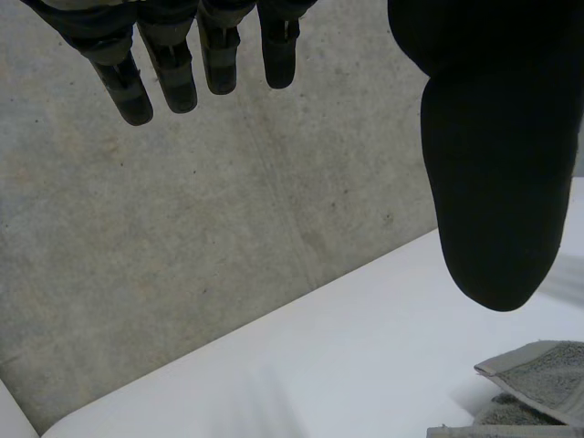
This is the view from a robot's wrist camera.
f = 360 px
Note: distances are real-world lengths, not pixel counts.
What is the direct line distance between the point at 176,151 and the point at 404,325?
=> 0.494 m
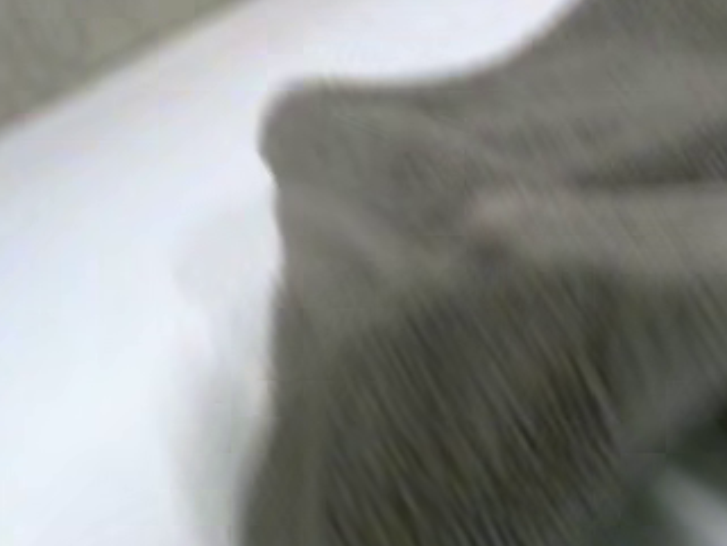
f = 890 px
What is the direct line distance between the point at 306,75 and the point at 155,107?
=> 0.117 m
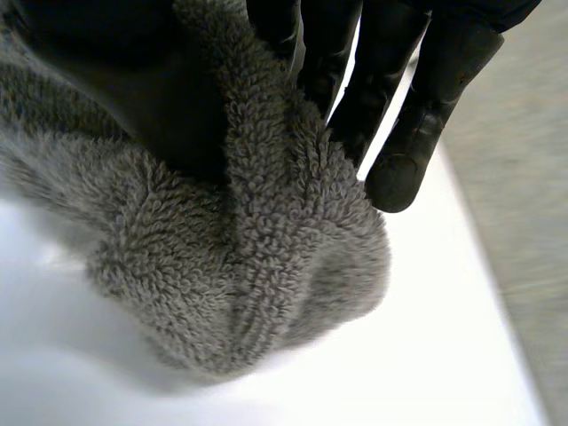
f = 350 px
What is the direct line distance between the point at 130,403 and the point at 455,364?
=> 0.368 m
